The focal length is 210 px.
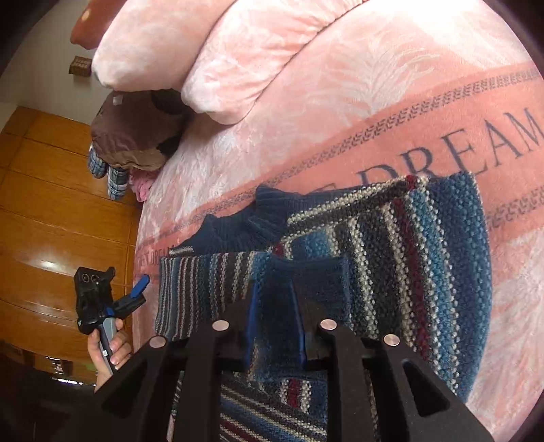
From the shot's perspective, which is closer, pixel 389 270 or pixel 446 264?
pixel 446 264

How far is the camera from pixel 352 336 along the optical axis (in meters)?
0.069

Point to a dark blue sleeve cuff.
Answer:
(299,282)

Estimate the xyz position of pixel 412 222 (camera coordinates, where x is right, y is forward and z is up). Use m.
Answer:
(0.085, 0.106, 0.005)

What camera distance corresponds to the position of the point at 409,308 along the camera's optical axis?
9.6cm

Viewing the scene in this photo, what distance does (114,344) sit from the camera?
259mm

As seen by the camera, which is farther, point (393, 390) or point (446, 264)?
point (446, 264)

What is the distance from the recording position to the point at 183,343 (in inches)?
2.75

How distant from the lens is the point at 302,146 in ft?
0.727

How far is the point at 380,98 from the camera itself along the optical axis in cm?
15.8

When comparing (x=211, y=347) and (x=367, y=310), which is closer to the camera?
(x=211, y=347)

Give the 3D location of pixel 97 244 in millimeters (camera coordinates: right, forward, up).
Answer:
(-1636, 1413, -125)

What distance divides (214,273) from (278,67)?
34.8cm

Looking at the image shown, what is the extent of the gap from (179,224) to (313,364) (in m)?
0.421

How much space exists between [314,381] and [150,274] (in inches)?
22.62

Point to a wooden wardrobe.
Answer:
(51, 211)

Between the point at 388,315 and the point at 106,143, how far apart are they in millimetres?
900

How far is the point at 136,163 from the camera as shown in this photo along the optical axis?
2.038 ft

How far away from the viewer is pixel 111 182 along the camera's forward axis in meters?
0.747
